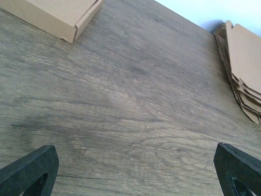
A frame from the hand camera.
Tell me the end-effector-frame translation to the box at (50, 5). [mm] Reply in plain English. Should be 117 millimetres left, 82 millimetres up and 191 millimetres forward.
